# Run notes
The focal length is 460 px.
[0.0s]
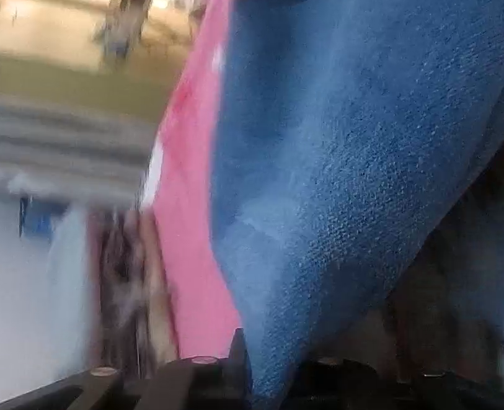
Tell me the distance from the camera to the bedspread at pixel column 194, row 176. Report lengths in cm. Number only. 43.7
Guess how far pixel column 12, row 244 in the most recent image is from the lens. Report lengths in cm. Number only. 159.9
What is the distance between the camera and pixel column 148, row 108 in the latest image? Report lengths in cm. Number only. 191.2
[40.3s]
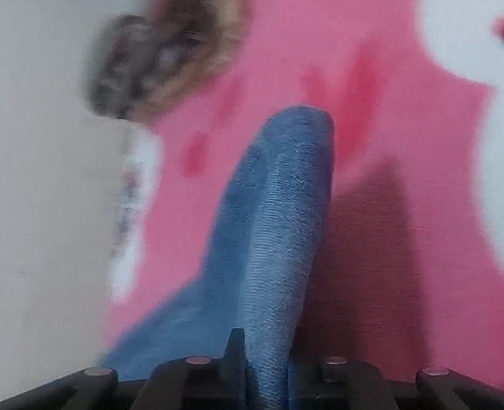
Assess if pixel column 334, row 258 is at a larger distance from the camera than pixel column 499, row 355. yep
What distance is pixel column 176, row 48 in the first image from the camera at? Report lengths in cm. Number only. 228.8
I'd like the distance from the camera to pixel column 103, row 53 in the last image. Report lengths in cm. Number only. 46.8
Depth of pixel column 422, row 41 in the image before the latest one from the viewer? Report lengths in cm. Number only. 9.4
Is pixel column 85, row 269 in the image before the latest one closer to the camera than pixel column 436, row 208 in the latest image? nope
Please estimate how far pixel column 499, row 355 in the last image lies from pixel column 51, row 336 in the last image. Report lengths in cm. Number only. 125.2
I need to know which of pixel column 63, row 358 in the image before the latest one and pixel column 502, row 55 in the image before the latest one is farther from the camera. pixel column 63, row 358 in the image before the latest one
